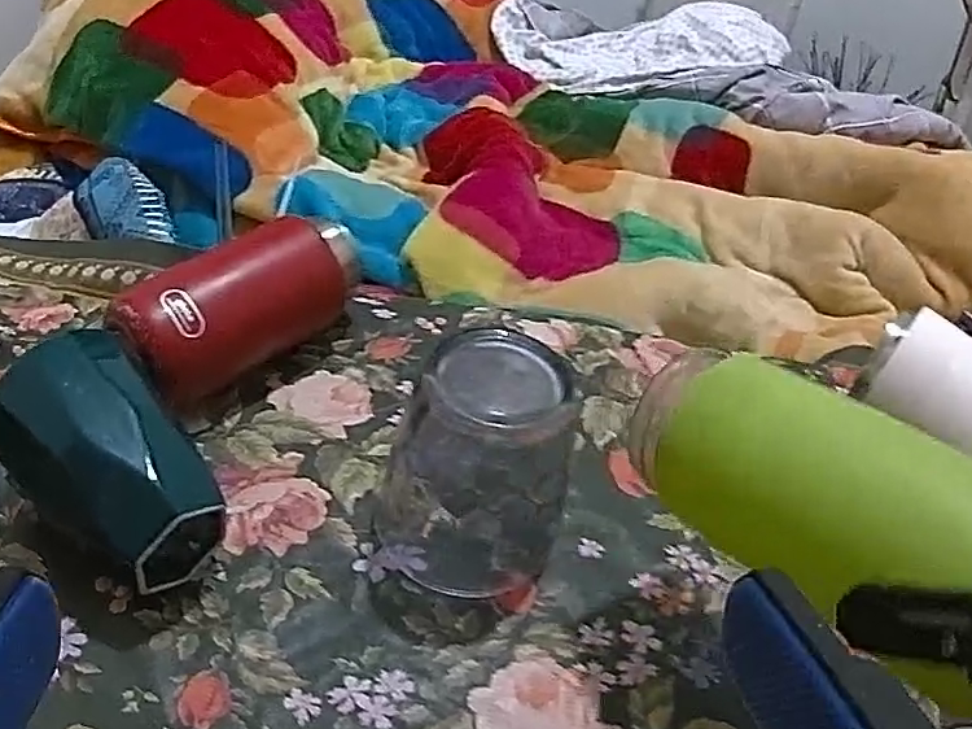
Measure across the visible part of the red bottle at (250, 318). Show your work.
True size ≈ 5.8 cm
Endpoints: (211, 249), (274, 358)
Size in pixels = √((274 - 211)² + (358 - 249)²) = 126 px
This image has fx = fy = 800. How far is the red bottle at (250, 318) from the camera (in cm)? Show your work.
Distance = focal length × true size / size in pixels = 800 × 5.8 / 126 = 36.8 cm
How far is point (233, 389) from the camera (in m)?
0.381
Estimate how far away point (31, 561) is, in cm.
29.5
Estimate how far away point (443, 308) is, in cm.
43.6
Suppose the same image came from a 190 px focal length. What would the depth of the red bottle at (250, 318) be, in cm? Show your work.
Distance = focal length × true size / size in pixels = 190 × 5.8 / 126 = 8.7 cm
